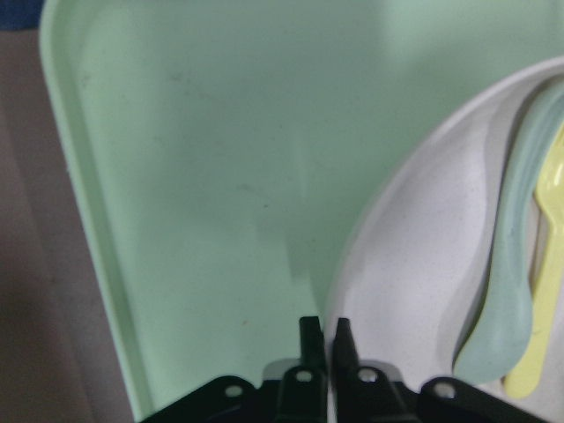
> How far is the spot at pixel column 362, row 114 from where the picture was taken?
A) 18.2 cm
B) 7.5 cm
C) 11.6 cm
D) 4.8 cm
A) 18.2 cm
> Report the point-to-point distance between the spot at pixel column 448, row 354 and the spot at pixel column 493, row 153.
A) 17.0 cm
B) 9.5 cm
B) 9.5 cm
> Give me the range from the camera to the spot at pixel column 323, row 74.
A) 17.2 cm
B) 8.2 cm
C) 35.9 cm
A) 17.2 cm
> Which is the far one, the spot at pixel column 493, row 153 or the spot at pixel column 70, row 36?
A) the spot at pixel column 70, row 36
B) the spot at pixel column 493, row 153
B) the spot at pixel column 493, row 153
